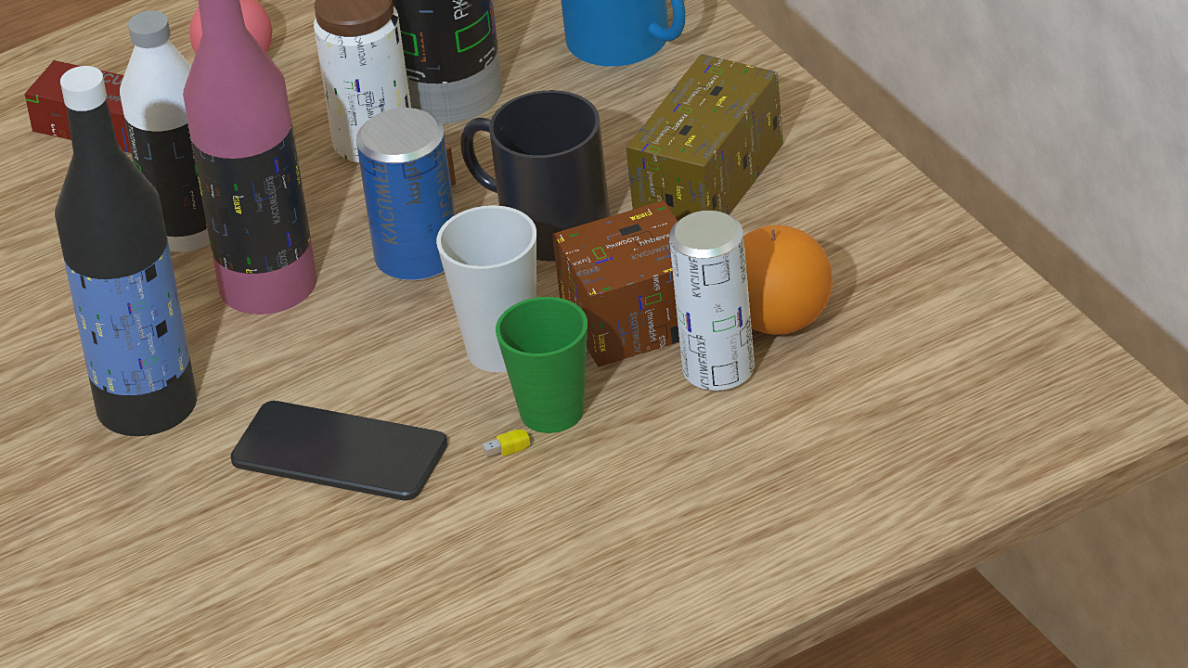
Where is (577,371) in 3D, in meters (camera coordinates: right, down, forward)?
(-0.012, 0.027, 3.271)

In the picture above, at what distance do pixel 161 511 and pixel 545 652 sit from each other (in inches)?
12.94

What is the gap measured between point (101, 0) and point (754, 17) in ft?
3.649

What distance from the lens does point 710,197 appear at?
11.276 ft

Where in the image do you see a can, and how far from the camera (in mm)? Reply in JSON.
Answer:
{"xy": [406, 190], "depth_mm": 3389}

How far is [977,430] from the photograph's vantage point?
10.708ft

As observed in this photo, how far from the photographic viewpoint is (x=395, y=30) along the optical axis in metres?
3.504

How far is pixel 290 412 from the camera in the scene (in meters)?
3.333

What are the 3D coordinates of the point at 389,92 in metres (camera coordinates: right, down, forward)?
(-0.159, -0.188, 3.524)

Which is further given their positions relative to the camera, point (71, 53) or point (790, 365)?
point (71, 53)

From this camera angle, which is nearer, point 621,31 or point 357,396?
point 357,396

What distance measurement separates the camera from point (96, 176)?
320.8 centimetres

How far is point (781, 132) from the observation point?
3.532 m

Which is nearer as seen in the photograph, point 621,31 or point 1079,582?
point 621,31

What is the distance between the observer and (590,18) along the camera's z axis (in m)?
3.612

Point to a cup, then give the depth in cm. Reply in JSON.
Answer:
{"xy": [546, 361], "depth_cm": 324.6}

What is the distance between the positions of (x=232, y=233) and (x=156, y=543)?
0.883 feet

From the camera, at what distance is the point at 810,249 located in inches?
131.10

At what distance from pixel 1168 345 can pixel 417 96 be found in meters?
0.637
